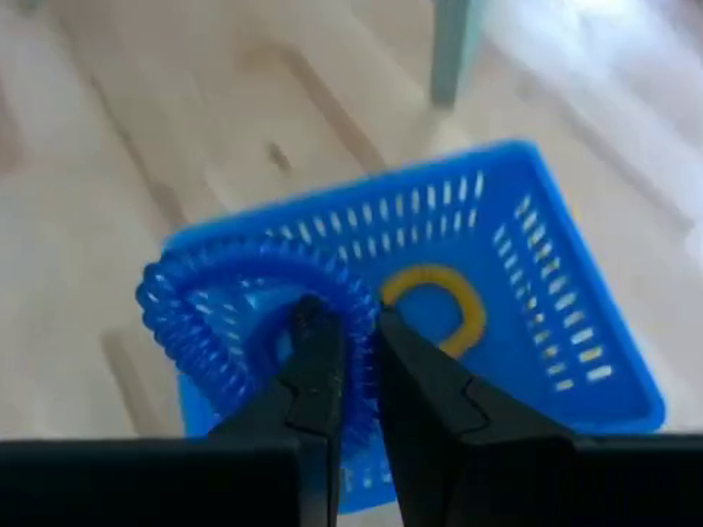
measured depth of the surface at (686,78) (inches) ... 10.8
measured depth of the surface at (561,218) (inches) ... 7.2
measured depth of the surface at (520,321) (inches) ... 8.8
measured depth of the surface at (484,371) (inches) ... 8.7
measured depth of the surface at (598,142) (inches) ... 10.3
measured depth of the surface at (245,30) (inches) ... 12.2
